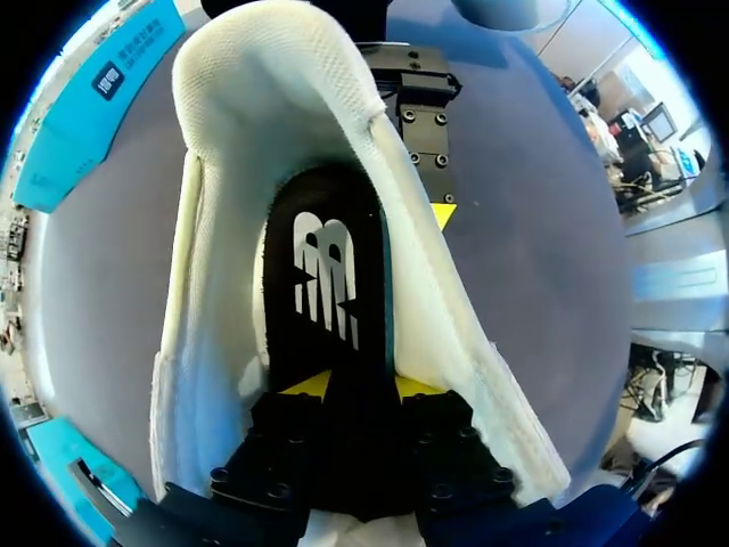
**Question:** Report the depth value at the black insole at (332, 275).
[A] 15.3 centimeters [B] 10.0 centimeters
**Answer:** [B]

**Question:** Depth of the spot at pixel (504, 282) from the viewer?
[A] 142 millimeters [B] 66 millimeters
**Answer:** [A]

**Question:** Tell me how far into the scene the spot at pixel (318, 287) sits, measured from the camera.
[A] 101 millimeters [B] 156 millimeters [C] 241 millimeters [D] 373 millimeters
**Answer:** [A]

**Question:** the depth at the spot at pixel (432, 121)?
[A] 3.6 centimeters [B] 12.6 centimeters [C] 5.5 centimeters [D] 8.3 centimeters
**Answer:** [D]

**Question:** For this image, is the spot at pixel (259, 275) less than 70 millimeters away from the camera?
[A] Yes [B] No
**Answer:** [B]

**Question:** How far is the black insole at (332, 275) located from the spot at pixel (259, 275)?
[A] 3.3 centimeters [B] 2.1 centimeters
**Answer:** [A]

